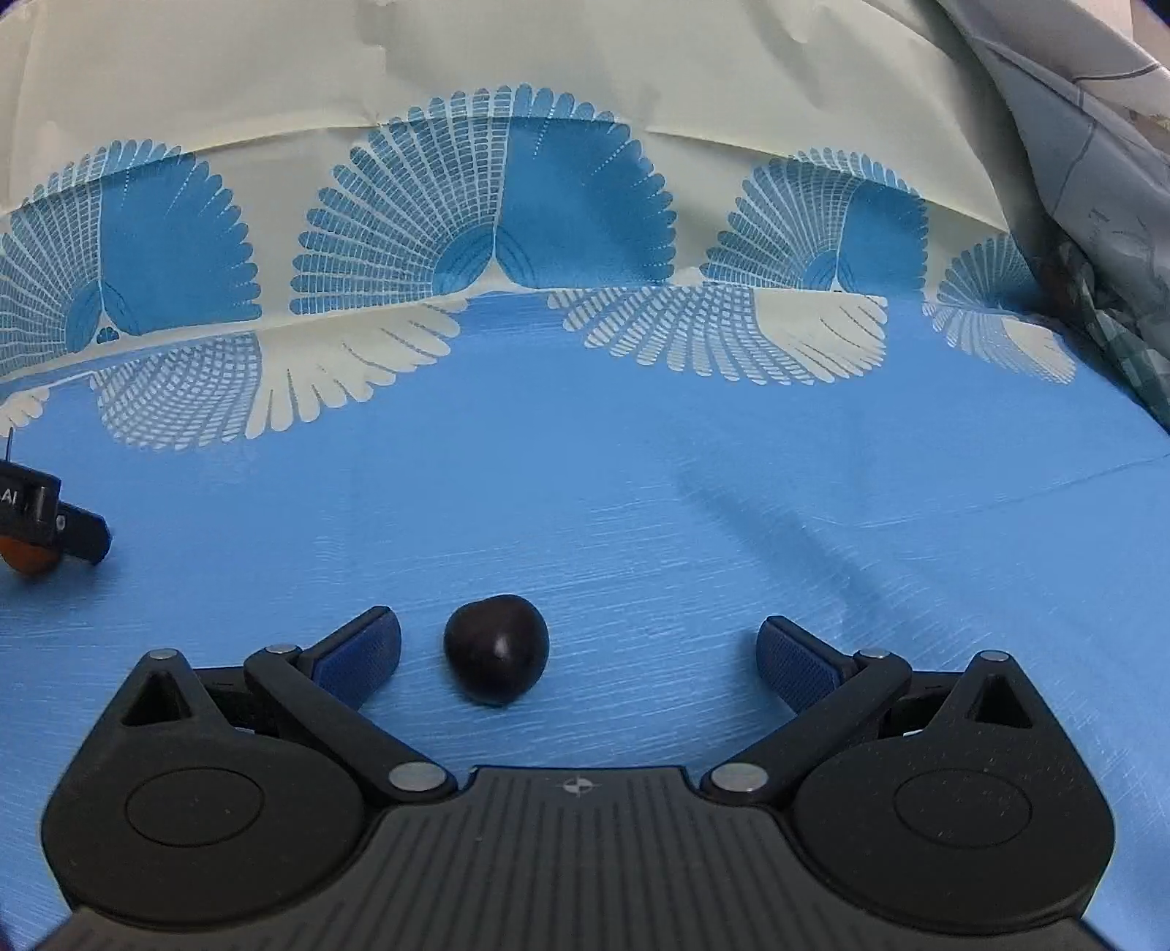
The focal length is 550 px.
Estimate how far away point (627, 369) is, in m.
0.28
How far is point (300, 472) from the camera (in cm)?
20.1
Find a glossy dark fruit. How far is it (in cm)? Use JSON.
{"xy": [497, 638], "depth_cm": 12.5}
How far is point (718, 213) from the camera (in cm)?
36.5
